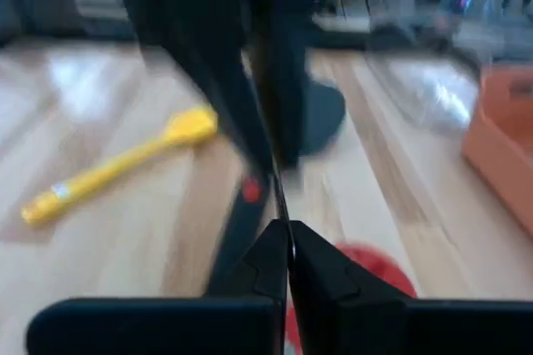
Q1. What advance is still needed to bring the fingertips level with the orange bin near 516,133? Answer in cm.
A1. About 24.8 centimetres.

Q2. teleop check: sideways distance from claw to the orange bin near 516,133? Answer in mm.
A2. About 271 millimetres right, I think.

